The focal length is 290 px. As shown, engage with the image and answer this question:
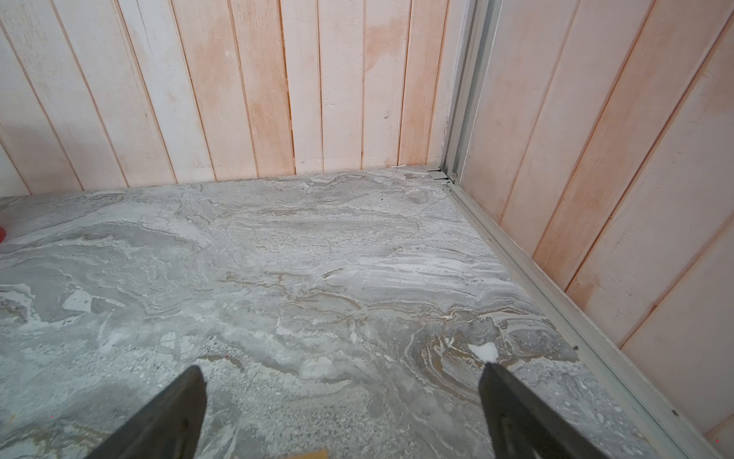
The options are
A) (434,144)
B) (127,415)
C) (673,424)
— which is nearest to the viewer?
(127,415)

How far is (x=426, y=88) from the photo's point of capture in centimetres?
46.3

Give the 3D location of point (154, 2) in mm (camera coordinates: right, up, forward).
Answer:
(-284, 284, 351)

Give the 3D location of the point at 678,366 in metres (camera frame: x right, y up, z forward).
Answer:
(0.251, -0.103, 0.254)

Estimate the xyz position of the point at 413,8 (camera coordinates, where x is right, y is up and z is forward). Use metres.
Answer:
(0.066, 0.296, 0.405)

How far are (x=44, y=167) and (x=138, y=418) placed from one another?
1.946 feet

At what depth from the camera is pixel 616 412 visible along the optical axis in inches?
8.18

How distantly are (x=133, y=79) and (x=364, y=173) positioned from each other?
0.370 meters

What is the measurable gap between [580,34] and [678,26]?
87 millimetres

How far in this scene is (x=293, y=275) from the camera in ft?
0.951

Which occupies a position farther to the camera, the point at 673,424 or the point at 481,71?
the point at 481,71

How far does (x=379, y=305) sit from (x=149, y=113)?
445 mm

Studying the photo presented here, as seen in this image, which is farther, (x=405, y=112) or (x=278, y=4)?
(x=405, y=112)

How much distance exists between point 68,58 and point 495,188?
2.107 feet

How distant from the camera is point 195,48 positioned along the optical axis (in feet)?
1.262

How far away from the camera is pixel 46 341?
8.64 inches

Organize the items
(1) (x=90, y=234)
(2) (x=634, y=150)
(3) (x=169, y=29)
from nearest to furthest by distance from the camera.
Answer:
1. (2) (x=634, y=150)
2. (1) (x=90, y=234)
3. (3) (x=169, y=29)

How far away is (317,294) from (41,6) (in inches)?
19.86

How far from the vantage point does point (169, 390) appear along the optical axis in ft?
0.266

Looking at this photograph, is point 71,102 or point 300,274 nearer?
point 300,274

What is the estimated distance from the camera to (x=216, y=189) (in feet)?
1.394

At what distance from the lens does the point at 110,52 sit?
0.369 m

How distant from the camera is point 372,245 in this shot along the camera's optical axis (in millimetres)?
332
